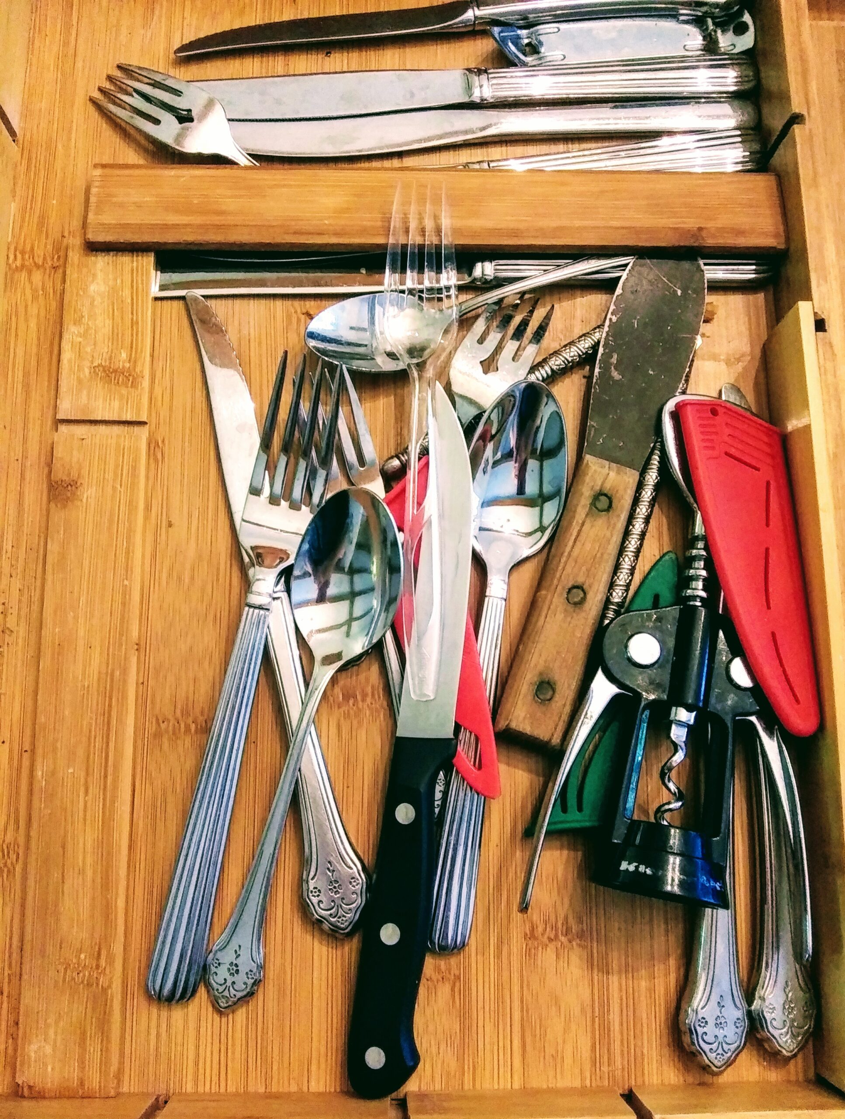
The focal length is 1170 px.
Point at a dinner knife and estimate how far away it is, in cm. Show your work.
Location: (414, 804)
Edge pixels: (375, 1094), (442, 390)
Apparent span = √((442 - 375)² + (1094 - 390)²) = 707 px
True span ≈ 20.9 cm
Depth = focal length · true span / apparent span = 1170 · 20.9 / 707 = 34.6 cm
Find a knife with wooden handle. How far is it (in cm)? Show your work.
Location: (603, 489)
Edge pixels: (526, 741), (674, 261)
Apparent span = √((674 - 526)² + (741 - 261)²) = 502 px
True span ≈ 16.5 cm
Depth = focal length · true span / apparent span = 1170 · 16.5 / 502 = 38.5 cm
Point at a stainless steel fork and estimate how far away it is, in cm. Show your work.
Location: (241, 680)
Edge pixels: (169, 998), (303, 358)
Apparent span = √((303 - 169)² + (998 - 358)²) = 654 px
True span ≈ 20.3 cm
Depth = focal length · true span / apparent span = 1170 · 20.3 / 654 = 36.3 cm
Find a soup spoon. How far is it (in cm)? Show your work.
Location: (336, 637)
Edge pixels: (224, 1008), (372, 494)
Apparent span = √((372 - 224)² + (1008 - 494)²) = 535 px
True span ≈ 17.0 cm
Depth = focal length · true span / apparent span = 1170 · 17.0 / 535 = 37.2 cm
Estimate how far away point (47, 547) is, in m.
0.381
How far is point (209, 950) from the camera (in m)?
0.355
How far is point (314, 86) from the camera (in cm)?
42.1
